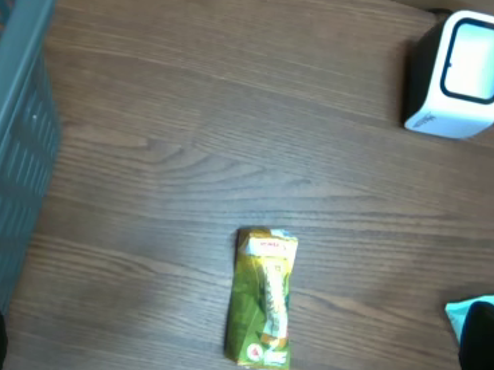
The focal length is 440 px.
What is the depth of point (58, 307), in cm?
43.1
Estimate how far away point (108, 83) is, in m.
0.477
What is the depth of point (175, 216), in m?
0.464
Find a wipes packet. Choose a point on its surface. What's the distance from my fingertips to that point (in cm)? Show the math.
Where the fingertips would meet: pixel (221, 325), depth ≈ 9.5 cm
Wipes packet: pixel (258, 319), depth ≈ 42.1 cm
Ahead = object depth − fingertip depth = 42.1 − 9.5 = 32.6 cm
Right of the fingertips ≈ 3.3 cm
Down from the fingertips ≈ 11.0 cm
Straight-line distance = √(ahead² + right² + down²) = √(32.6² + 3.3² + 11.0²) = 34.6 cm
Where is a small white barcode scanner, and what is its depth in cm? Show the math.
Pixel: (461, 58)
Edge pixels: (442, 136), (473, 12)
Size in the image = √((473 − 442)² + (136 − 12)²) = 128 px
Actual size ≈ 13.8 cm
Distance = focal length × actual size / size in the image = 440 × 13.8 / 128 = 47.4 cm
